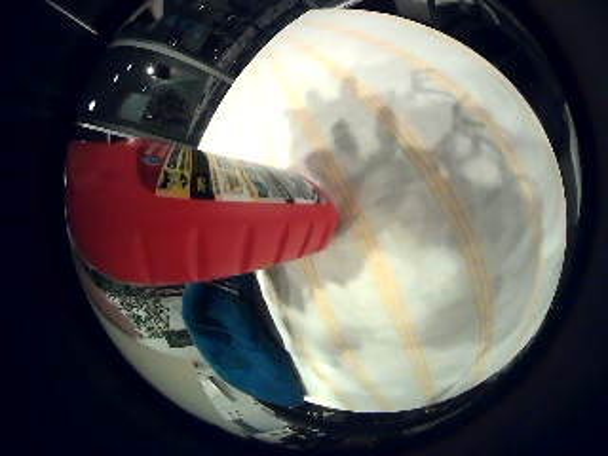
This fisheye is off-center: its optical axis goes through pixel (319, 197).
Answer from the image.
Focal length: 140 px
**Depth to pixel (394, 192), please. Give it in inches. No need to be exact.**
The depth is 4 inches.

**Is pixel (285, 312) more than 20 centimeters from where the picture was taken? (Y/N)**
N

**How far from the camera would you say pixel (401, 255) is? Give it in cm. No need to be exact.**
It's 8 centimeters away.

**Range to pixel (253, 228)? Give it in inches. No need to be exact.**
2 inches from the camera.

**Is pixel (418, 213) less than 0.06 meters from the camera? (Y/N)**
N

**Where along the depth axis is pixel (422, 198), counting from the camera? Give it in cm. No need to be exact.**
It's roughly 8 centimeters from the lens.

